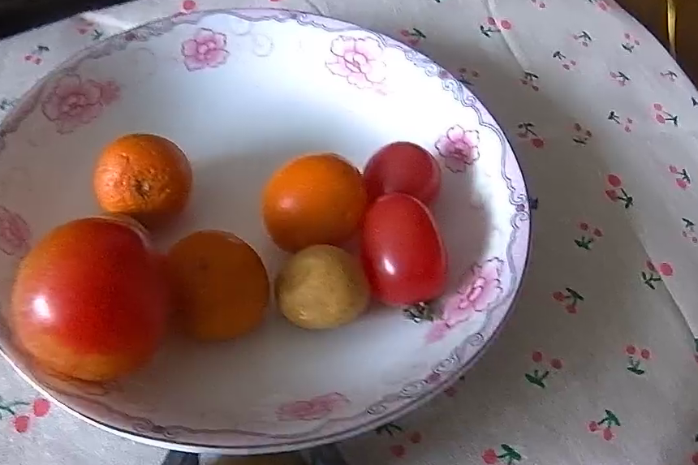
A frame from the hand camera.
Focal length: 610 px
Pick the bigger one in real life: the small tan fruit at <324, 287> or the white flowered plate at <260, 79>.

the white flowered plate

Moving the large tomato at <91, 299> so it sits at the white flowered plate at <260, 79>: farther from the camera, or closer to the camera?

farther

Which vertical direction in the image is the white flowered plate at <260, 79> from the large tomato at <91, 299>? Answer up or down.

up

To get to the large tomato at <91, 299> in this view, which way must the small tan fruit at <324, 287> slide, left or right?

left

